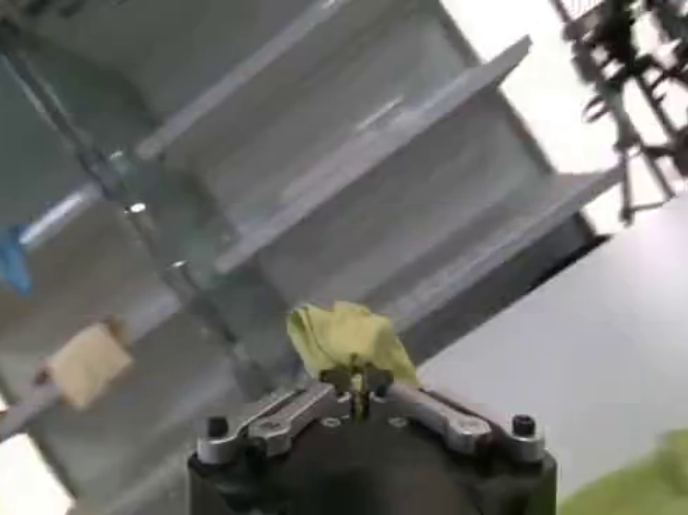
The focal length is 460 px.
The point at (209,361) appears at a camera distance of 1508mm.
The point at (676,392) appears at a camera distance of 344mm.
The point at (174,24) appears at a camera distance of 1440mm.
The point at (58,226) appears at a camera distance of 1106mm.
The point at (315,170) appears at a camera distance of 1462mm.
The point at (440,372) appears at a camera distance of 593mm.
